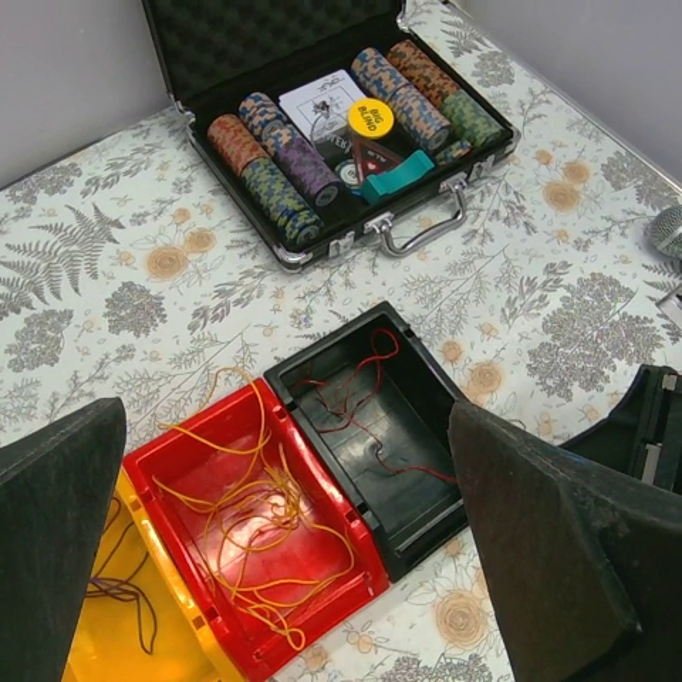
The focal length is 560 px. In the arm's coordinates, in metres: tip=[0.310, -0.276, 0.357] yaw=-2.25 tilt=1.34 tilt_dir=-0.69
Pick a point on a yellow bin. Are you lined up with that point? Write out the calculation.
Yellow bin: at (107, 652)
Going straight down, the gripper lands at: (273, 553)
Offset right in the picture: about -0.124 m
Offset up in the picture: about -0.073 m
Picture right, in the arm's axes = (cos(yaw), sin(yaw)) = (cos(-2.25), sin(-2.25)) = (-0.628, -0.778)
Picture up, in the arm's axes = (-sin(yaw), cos(yaw)) = (0.778, -0.628)
Move = offset right * picture right + offset up * picture up = -0.124 * (-0.628, -0.778) + (-0.073) * (0.778, -0.628) = (0.021, 0.142) m
New position = tip + move = (0.310, -0.276) + (0.021, 0.142) = (0.331, -0.134) m
Length of the move = sqrt(0.021^2 + 0.142^2) = 0.144 m
Lined up (within 0.02 m)? 0.144 >= 0.02, so no
